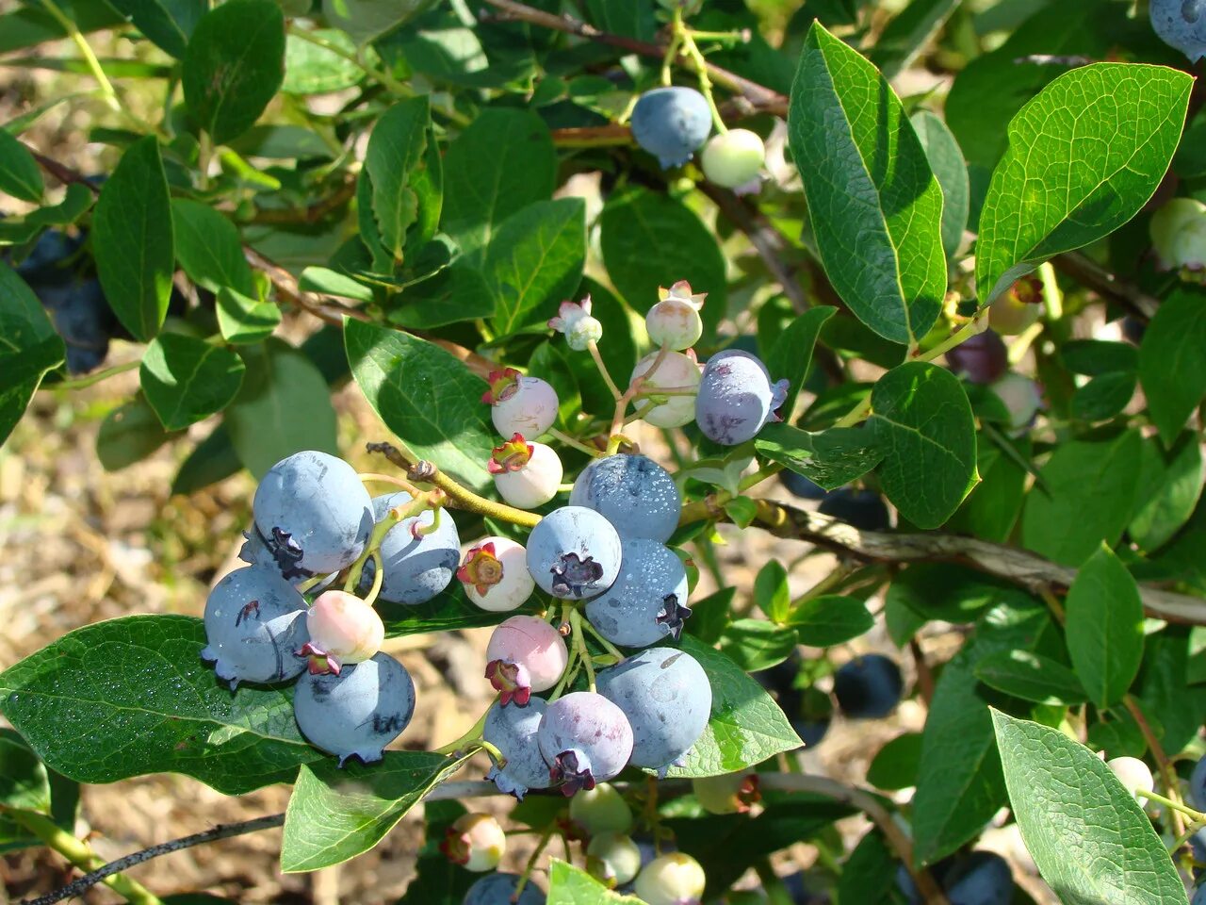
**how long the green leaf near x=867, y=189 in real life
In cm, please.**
5 cm

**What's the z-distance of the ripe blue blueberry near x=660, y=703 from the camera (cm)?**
23 cm

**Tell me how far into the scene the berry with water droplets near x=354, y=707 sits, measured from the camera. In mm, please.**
236 mm

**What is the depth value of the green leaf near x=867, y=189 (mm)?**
260 mm

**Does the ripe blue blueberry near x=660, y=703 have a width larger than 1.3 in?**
No

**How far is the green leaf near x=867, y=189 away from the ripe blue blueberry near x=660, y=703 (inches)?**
3 in

